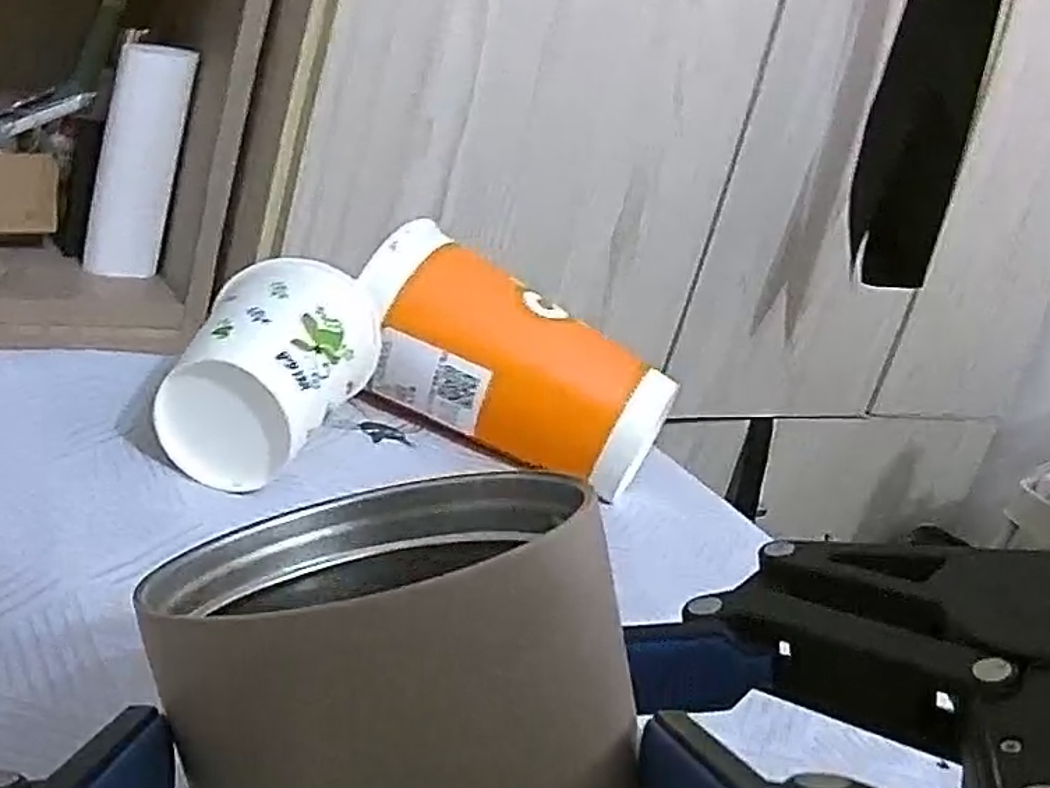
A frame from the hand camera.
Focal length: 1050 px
Operator: In the robot's view, is the orange cup at (490, 359) narrower than 33 millimeters?
Robot: no
Operator: The taupe metal cup at (396, 686) stays put while the orange cup at (490, 359) is moved to it. Is that move closer to the camera or farther from the camera?
Robot: closer
Operator: On the screen, to get to the orange cup at (490, 359), which vertical direction does the taupe metal cup at (396, 686) need to take?
Robot: up
